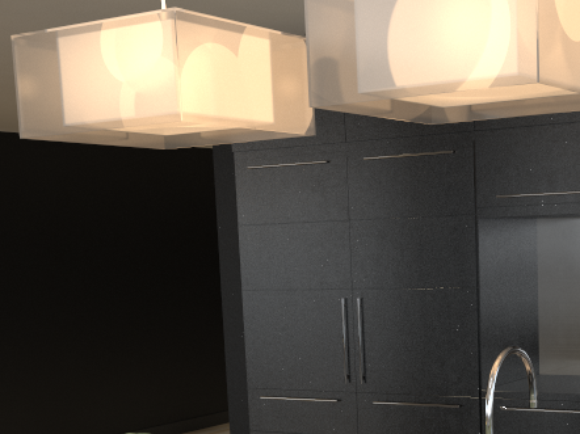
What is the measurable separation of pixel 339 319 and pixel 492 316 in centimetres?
81

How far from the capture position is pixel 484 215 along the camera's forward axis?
545cm

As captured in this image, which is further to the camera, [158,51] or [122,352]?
[122,352]

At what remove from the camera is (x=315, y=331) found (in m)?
6.02

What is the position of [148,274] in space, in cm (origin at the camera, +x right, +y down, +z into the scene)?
(-130, 54, 1100)

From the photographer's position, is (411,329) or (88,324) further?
(88,324)

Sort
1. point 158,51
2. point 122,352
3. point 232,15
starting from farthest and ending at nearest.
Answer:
point 122,352 > point 232,15 > point 158,51

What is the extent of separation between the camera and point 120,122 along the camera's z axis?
2937 mm

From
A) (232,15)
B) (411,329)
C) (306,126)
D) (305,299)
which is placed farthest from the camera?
(305,299)

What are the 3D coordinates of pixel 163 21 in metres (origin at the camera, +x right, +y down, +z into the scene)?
(-0.29, -0.44, 2.85)

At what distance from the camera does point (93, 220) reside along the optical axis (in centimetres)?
1050

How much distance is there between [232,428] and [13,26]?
233 centimetres

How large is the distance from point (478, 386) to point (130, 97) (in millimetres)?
3043

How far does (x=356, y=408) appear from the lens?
5.87 metres

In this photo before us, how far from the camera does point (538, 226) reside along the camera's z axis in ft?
19.8

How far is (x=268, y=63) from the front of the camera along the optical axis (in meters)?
3.11

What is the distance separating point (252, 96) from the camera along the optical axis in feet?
9.99

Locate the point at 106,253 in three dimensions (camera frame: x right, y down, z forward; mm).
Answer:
(-1612, 341, 10592)

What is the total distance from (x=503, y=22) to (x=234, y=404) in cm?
432

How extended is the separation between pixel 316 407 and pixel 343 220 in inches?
38.4

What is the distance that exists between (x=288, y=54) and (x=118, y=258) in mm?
7720

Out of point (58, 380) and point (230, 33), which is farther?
point (58, 380)

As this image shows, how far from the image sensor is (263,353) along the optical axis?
6218 mm
